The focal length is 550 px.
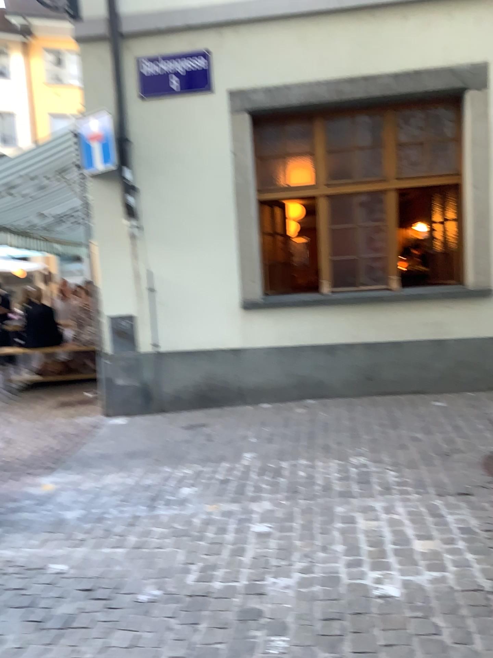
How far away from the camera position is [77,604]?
2.38m

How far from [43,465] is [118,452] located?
1.96ft

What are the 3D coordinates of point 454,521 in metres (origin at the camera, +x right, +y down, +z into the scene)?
(1.08, 1.04, 2.83)

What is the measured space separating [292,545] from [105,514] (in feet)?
4.19

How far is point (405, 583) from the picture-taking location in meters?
2.31

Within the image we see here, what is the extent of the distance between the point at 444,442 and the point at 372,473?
767 millimetres

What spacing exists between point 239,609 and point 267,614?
13 cm

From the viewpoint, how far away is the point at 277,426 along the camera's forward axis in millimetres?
4859

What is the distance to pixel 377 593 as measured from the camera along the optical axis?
7.41 feet

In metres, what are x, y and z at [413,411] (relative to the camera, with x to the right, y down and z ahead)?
(1.50, 0.80, 4.87)

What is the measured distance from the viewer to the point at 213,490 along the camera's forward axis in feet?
11.7

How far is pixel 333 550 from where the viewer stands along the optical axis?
264 centimetres

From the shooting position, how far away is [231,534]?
292 centimetres

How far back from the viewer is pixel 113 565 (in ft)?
8.89

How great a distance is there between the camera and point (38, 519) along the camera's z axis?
3418 mm

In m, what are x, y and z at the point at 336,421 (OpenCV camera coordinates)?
(0.80, 0.88, 4.81)
